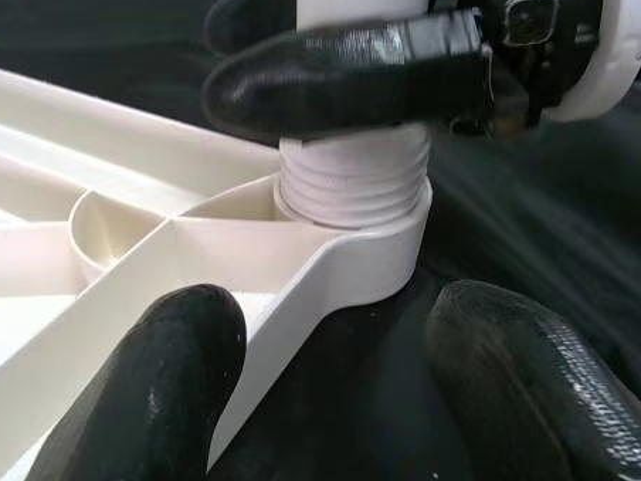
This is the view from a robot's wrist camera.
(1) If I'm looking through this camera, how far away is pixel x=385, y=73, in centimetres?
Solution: 12.8 centimetres
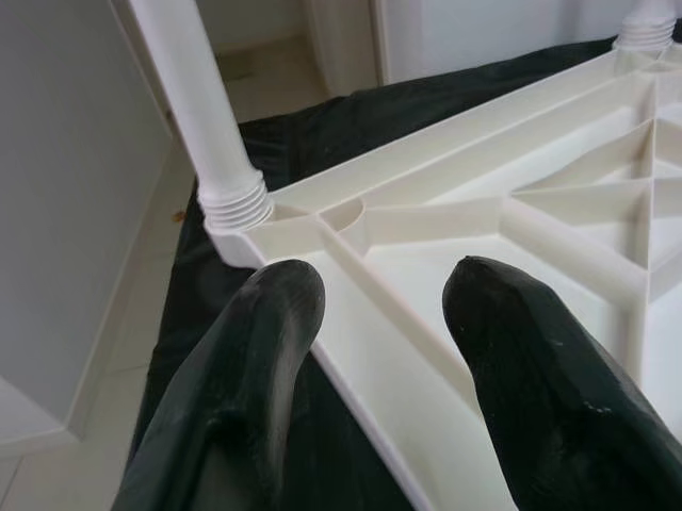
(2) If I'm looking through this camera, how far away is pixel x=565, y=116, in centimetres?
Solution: 36.1 centimetres
